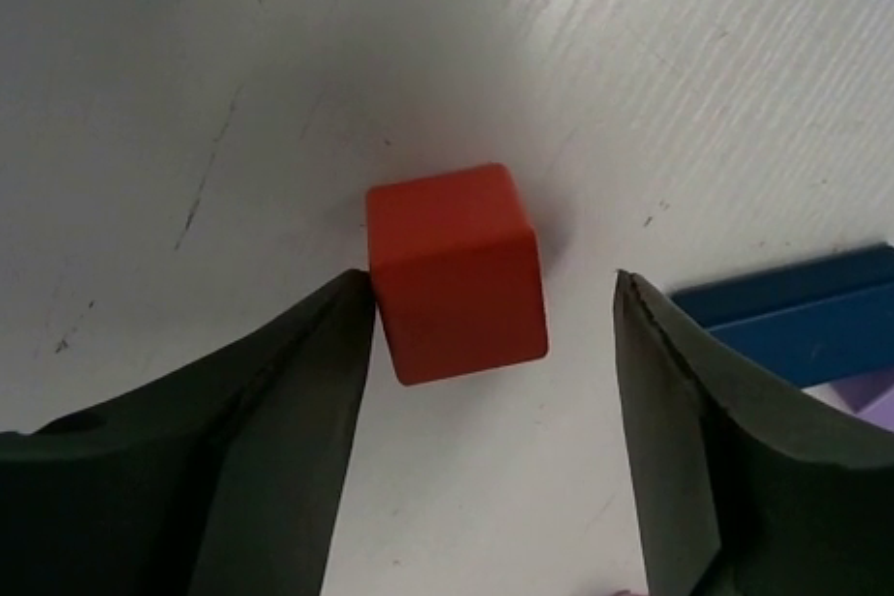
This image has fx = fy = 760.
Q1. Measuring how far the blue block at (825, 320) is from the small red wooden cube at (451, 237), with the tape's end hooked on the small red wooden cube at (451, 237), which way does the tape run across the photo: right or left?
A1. Right

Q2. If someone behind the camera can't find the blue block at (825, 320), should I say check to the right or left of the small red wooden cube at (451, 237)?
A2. Right

